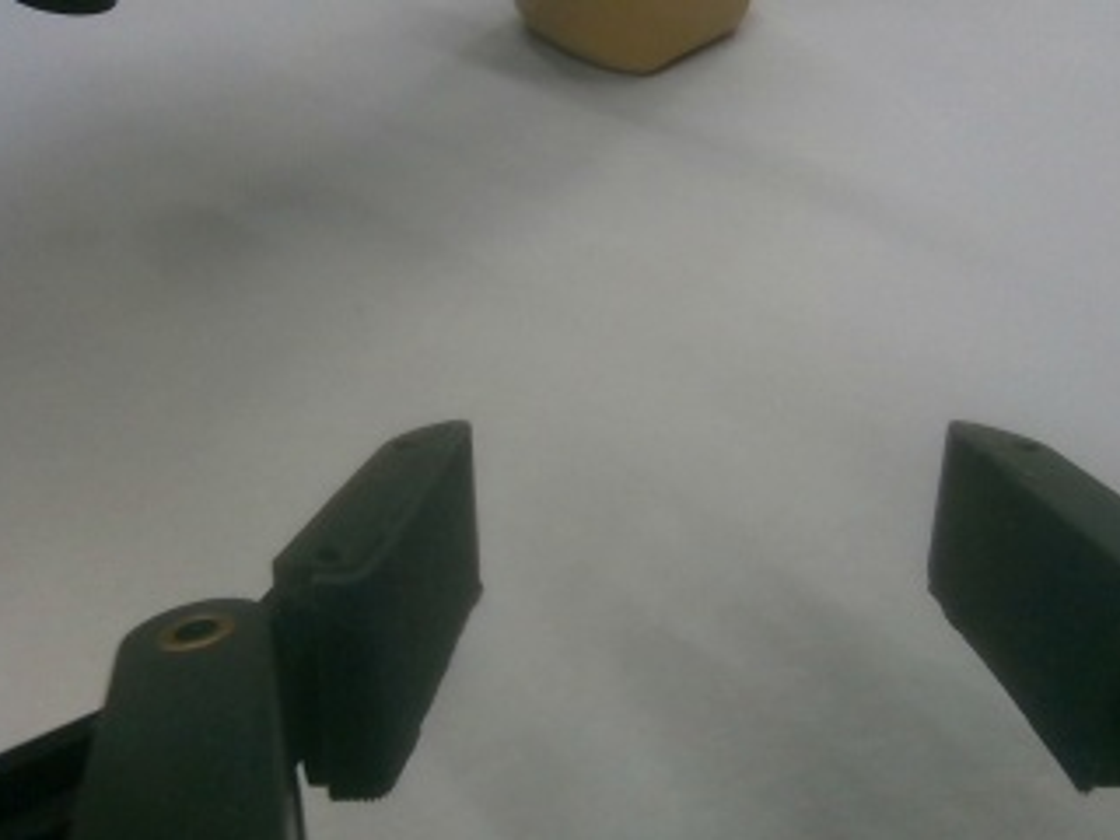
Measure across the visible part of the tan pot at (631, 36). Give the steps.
Physical size ~ 6.0 cm
Edges: (540, 36), (722, 36)
Apparent size = 722 - 540 = 182 px
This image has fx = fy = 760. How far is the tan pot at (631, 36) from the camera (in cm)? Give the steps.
Depth = focal length * physical size / apparent size = 760 * 6.0 / 182 = 25.1 cm
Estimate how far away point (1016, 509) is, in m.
0.080
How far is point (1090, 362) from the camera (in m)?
0.157
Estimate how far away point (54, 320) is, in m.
0.191
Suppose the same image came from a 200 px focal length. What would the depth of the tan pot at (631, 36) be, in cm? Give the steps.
Depth = focal length * physical size / apparent size = 200 * 6.0 / 182 = 6.6 cm
